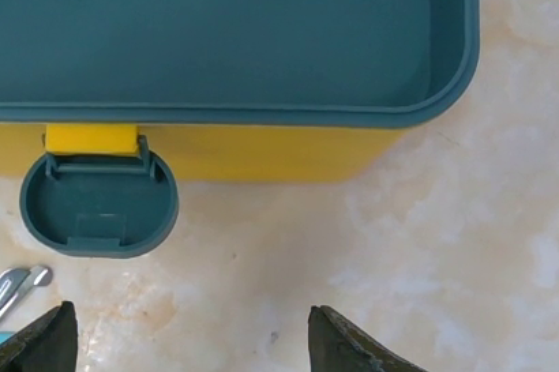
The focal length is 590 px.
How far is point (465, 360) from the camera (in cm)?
27.9
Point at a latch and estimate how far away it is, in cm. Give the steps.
Position in the image: (98, 198)
Edges: (23, 217), (176, 190)
Size in pixels = sqrt((176 - 23)^2 + (217 - 190)^2) = 155 px
Real size ≈ 4.8 cm
Depth = focal length * real size / size in pixels = 590 * 4.8 / 155 = 18.3 cm
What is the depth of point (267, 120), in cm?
16.7
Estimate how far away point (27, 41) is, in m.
0.195
